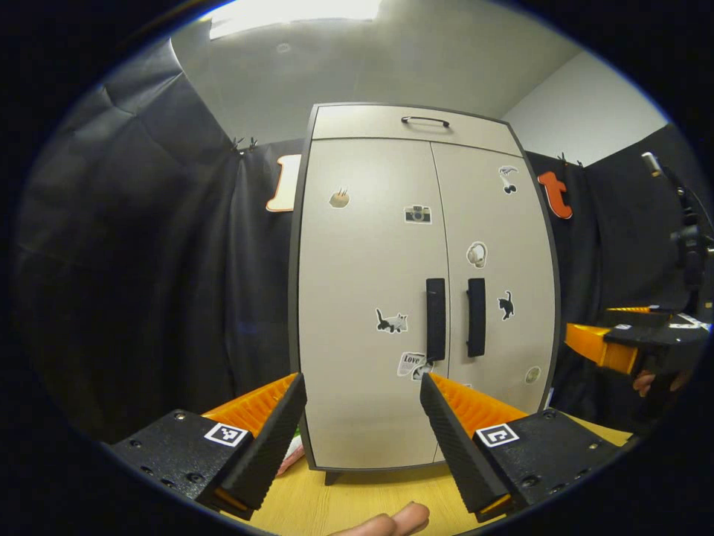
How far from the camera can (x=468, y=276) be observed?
1.237 ft

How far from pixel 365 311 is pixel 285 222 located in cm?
61.3

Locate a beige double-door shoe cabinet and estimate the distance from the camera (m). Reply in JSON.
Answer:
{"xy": [372, 246], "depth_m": 0.384}

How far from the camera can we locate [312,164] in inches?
16.34

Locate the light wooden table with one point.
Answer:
(365, 502)

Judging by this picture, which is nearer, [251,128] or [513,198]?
[513,198]

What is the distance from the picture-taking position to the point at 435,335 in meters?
0.329

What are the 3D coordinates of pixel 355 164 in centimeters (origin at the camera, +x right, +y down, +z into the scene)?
(-0.3, -22.5, 41.5)

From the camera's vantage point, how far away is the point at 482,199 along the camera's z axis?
40.3cm

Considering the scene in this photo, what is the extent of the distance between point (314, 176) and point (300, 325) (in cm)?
30.2

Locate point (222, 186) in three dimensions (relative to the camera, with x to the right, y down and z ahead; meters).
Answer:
(-0.528, -0.363, 0.777)

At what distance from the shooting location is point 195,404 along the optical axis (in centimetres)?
49.1

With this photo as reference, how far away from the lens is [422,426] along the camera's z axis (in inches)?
13.47

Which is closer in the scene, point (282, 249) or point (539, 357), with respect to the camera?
point (539, 357)

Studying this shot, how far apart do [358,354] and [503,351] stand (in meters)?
0.269

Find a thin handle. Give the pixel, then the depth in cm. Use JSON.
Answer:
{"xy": [425, 120], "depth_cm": 44.5}

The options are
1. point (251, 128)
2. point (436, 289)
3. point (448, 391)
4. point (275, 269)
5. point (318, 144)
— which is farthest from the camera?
point (251, 128)

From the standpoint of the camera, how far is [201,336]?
622 mm

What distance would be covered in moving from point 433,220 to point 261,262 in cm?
64.7

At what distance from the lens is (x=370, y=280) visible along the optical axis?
375 millimetres
